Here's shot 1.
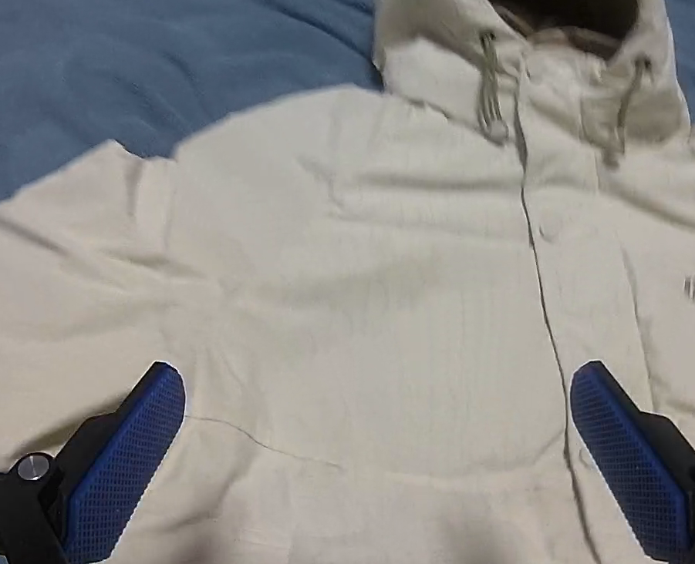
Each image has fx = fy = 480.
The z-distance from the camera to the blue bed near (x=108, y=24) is 0.41 metres.
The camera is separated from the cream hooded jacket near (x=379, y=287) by 0.26 metres.
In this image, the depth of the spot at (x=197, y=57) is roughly 0.38 metres.
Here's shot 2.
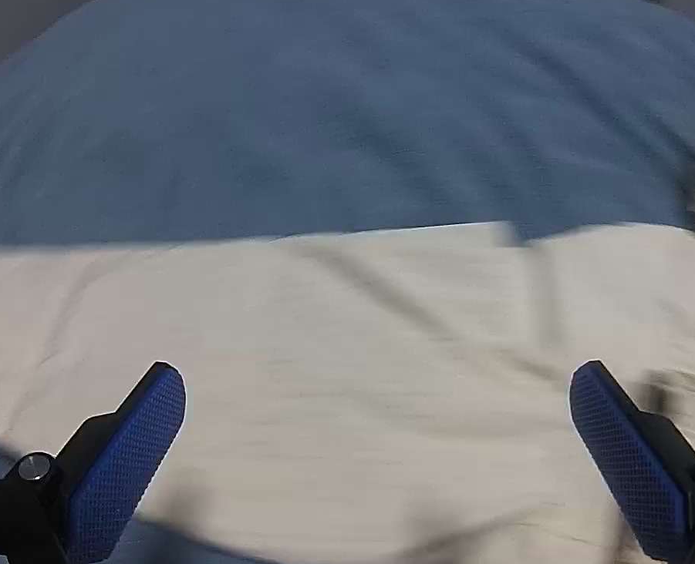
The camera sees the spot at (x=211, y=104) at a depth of 0.42 metres.
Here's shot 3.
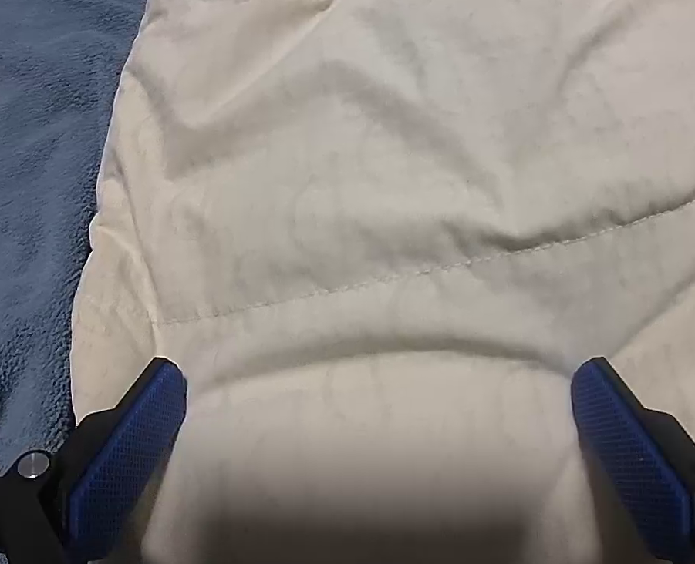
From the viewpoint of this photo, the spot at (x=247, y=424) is 0.11 metres away.
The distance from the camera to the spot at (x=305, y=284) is 0.12 metres.
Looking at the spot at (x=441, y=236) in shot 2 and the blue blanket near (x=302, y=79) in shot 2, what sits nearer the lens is the spot at (x=441, y=236) in shot 2.
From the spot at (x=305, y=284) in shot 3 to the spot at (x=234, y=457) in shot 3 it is 0.05 metres.
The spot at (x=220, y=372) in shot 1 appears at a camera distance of 0.22 metres.
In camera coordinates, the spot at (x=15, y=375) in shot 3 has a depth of 0.15 metres.
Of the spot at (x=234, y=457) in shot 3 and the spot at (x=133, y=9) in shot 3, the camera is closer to the spot at (x=234, y=457) in shot 3.
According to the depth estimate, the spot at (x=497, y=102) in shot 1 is 0.30 metres from the camera.
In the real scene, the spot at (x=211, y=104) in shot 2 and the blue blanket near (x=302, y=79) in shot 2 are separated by 0.09 metres, point to point.
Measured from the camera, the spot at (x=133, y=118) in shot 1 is 0.33 metres away.
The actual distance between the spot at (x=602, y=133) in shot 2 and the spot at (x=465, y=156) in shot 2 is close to 0.16 metres.
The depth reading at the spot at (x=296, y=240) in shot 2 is 0.30 metres.
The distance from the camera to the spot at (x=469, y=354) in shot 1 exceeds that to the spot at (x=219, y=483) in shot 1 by 0.05 metres.
